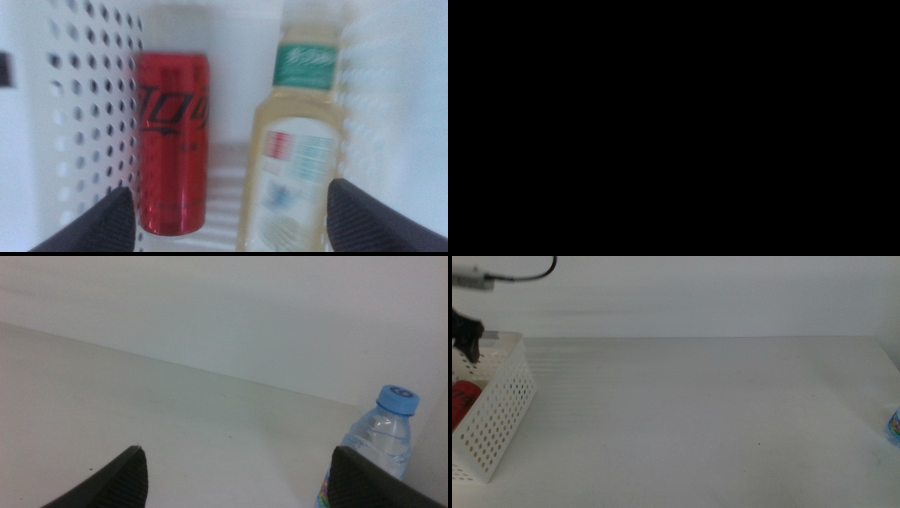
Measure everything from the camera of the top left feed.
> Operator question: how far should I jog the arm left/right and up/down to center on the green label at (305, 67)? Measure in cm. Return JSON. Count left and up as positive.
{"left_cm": -4.8, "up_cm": 3.5}
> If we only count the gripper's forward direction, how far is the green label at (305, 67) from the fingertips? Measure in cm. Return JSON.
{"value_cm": 10.0}
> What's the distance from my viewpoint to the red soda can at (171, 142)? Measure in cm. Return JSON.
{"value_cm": 22.8}
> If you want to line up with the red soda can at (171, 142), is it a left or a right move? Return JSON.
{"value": "left"}
